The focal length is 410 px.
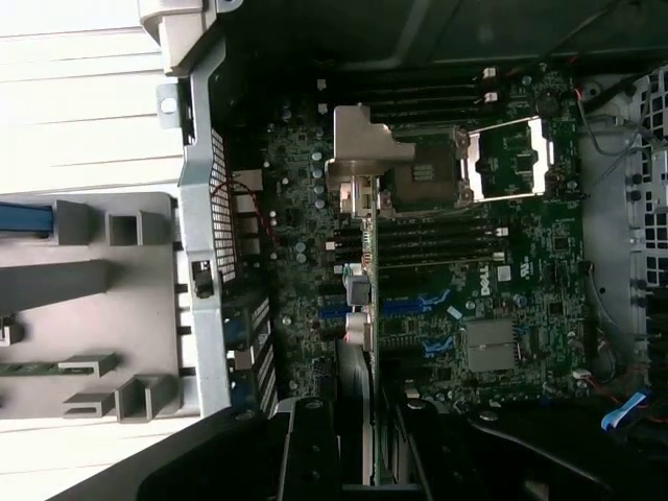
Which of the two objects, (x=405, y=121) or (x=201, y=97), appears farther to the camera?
(x=405, y=121)

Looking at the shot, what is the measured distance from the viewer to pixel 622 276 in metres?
0.386

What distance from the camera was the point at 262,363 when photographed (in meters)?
0.296

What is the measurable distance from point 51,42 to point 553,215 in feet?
1.586

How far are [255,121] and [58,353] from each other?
0.923 feet

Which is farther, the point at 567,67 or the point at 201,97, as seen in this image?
the point at 567,67

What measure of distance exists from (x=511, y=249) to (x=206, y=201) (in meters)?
0.276

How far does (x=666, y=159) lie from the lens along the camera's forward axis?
28.6 centimetres

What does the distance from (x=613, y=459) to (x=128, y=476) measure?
0.306ft

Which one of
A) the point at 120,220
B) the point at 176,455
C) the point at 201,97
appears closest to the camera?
the point at 176,455

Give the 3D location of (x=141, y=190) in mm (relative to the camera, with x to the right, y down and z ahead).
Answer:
(-178, -61, 379)

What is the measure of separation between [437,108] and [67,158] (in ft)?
1.121

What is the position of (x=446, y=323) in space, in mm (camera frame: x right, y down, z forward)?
(102, 61, 369)

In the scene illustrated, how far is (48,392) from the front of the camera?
38.0 centimetres

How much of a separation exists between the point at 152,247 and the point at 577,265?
1.274 feet

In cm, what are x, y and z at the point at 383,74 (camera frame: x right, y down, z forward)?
(4.4, -15.8, 35.7)

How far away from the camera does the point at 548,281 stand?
14.53 inches

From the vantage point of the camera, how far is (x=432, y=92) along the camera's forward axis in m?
0.358

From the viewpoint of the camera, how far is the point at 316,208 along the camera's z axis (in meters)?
0.362

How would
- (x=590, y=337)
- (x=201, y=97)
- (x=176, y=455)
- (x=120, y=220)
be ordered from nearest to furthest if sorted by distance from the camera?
(x=176, y=455), (x=201, y=97), (x=120, y=220), (x=590, y=337)

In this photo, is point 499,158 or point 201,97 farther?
point 499,158

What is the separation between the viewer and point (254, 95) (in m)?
0.357

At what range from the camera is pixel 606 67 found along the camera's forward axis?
0.372 meters
